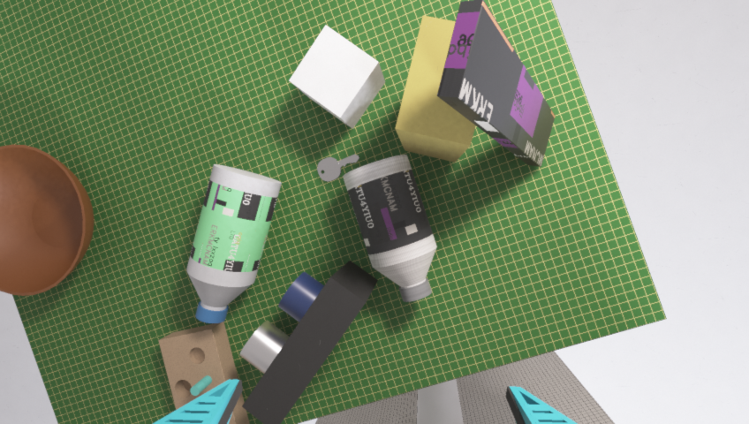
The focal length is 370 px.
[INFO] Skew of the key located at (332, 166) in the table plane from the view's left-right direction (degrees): 22 degrees
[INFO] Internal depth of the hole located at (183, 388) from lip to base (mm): 14 millimeters
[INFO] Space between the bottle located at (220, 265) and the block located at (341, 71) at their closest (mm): 89 millimeters
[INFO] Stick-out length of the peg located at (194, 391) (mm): 23 millimeters
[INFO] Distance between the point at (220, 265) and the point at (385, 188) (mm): 175 millimeters
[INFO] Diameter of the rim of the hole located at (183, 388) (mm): 21 millimeters
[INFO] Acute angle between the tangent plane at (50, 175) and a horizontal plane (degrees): 38 degrees
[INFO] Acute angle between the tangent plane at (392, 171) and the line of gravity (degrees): 59 degrees
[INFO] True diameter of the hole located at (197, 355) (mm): 19 millimeters
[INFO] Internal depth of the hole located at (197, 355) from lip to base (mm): 7 millimeters
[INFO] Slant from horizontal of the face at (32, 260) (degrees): 42 degrees
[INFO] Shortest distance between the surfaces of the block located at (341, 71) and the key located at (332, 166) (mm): 27 millimeters
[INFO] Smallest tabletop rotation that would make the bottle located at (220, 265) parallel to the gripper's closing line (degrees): 75 degrees
